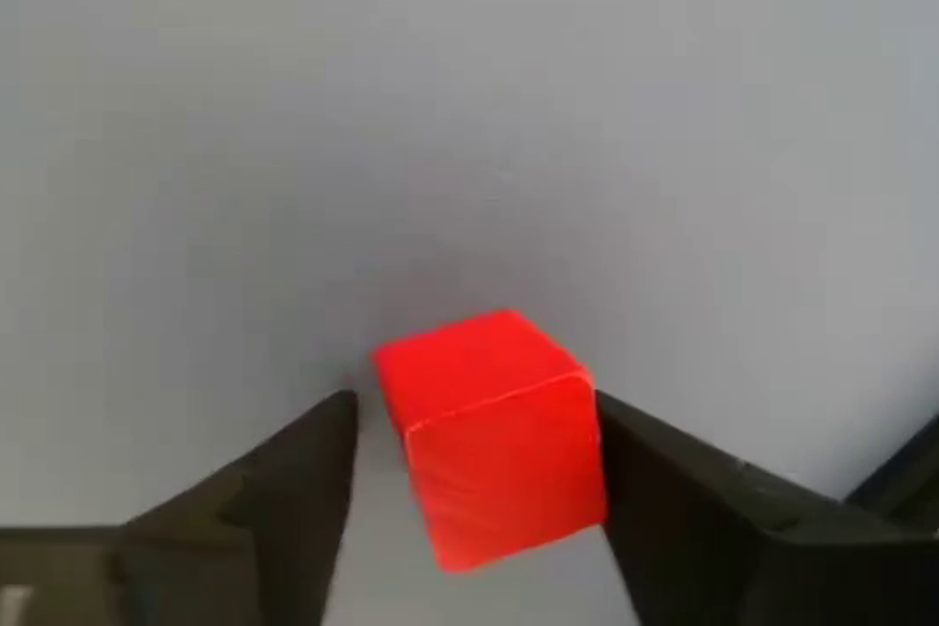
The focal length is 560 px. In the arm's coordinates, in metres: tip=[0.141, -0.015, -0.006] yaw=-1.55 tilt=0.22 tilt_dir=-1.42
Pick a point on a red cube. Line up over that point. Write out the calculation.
Red cube: at (494, 433)
Where the gripper would land: (463, 411)
Error right in the image ~ -0.006 m, after correcting for the viewing angle (in raw pixels, the point is right of the landing spot)
Error up in the image ~ 0.012 m, after correcting for the viewing angle (in raw pixels, the point is below the landing spot)
Image right, in the arm's axes = (cos(yaw), sin(yaw)) = (cos(-1.55), sin(-1.55)) = (0.021, -1.000)
Image up, in the arm's axes = (-sin(yaw), cos(yaw)) = (1.000, 0.021)
Move = error right * image right + error up * image up = -0.006 * (0.021, -1.000) + 0.012 * (1.000, 0.021) = (0.012, 0.006) m
Goal = tip + move = (0.141, -0.015) + (0.012, 0.006) = (0.153, -0.009) m
Distance to move = sqrt(0.012**2 + 0.006**2) = 0.013 m
Lined up before moving (within 0.02 m)? 0.013 < 0.02, so yes
